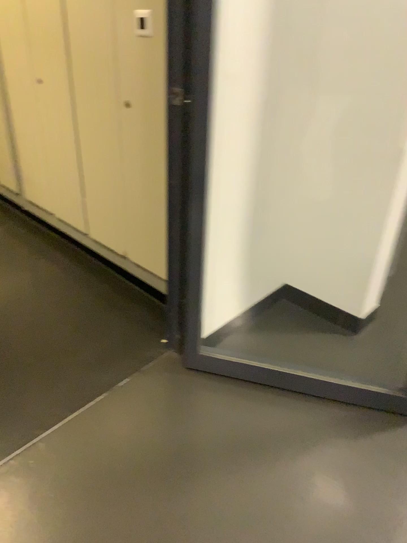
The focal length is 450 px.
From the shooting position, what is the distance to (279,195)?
2.17 m

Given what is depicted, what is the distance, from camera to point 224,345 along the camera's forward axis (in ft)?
6.68

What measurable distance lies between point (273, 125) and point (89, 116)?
0.87 metres

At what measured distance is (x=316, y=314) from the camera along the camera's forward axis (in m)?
2.35

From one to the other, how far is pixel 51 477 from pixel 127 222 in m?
1.17

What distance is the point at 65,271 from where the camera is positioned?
2.60 meters

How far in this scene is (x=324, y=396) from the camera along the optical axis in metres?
1.82

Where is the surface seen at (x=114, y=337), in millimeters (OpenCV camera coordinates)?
(-415, 337, 2117)

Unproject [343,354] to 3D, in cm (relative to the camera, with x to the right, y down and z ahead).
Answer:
(65, 41, 208)

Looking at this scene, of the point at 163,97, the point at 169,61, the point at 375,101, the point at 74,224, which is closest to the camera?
the point at 169,61

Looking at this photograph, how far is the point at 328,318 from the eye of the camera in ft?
7.60

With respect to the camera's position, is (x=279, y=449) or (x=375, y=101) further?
(x=375, y=101)

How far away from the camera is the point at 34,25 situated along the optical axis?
2.20m

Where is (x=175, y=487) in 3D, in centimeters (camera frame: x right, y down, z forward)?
(-9, 73, 148)

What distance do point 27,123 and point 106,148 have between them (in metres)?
0.77

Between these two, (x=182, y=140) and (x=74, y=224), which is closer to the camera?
(x=182, y=140)

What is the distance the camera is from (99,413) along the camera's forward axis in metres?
1.72

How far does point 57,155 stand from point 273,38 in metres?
1.33

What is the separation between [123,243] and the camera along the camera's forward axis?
2.31 meters

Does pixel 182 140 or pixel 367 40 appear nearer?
pixel 182 140

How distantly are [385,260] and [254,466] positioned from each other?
4.79ft

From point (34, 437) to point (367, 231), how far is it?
158cm

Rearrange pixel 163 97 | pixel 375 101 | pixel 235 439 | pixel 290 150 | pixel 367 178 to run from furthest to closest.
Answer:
pixel 290 150
pixel 367 178
pixel 375 101
pixel 235 439
pixel 163 97
